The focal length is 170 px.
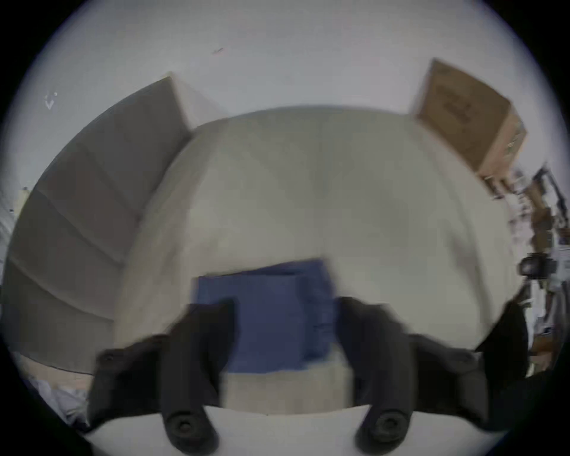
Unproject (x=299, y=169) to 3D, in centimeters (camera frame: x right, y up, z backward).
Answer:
(4.0, 17.0, -46.6)

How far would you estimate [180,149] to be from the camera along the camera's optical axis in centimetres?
60.7

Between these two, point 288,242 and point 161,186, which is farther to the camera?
point 161,186

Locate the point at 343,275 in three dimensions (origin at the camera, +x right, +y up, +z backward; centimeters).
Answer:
(11.2, -8.9, -30.1)

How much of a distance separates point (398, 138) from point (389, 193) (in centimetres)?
46.9

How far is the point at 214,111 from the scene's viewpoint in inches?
28.84

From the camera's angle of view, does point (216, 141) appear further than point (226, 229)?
Yes

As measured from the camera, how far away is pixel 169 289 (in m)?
0.288

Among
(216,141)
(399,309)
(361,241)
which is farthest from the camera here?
(216,141)

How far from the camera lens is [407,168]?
487 mm

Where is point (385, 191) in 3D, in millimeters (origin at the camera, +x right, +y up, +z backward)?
(284, 107, -419)

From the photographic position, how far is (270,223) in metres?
0.369

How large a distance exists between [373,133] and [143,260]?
965 millimetres

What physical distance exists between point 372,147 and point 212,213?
60.2cm

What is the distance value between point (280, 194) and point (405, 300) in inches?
14.79

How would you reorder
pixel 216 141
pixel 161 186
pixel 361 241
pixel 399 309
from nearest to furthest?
1. pixel 399 309
2. pixel 361 241
3. pixel 161 186
4. pixel 216 141

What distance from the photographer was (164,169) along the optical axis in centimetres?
52.9

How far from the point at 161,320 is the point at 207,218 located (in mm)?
259

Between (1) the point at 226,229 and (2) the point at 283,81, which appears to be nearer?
(1) the point at 226,229

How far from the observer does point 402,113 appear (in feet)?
2.567

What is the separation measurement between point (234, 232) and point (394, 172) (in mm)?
523

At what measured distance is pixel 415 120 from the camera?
80.3 centimetres

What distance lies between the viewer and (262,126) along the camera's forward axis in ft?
2.162
